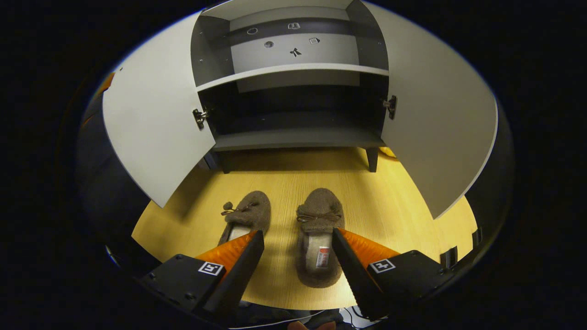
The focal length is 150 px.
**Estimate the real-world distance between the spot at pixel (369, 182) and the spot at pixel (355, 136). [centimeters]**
15.8 cm or so.

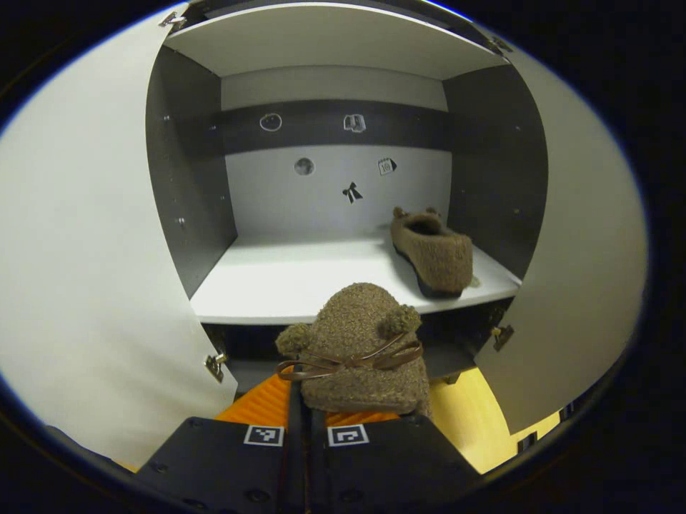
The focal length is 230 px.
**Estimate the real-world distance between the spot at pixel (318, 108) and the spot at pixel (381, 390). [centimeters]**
48.6 cm or so.

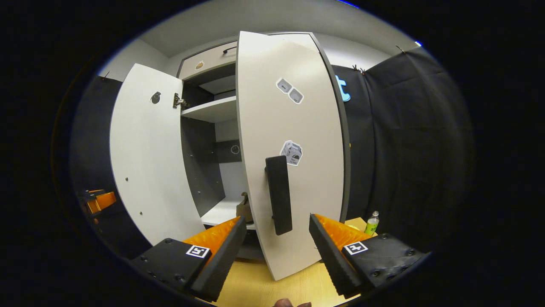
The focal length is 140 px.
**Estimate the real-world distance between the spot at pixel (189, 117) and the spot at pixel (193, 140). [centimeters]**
10.0 cm or so.

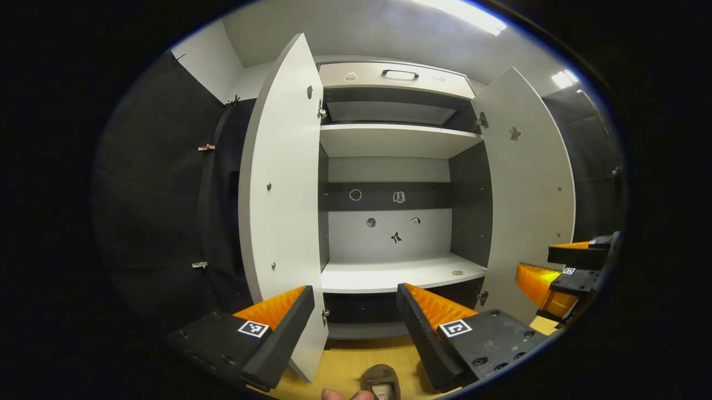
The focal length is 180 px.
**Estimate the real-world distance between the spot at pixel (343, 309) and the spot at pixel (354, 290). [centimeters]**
25.4 cm or so.

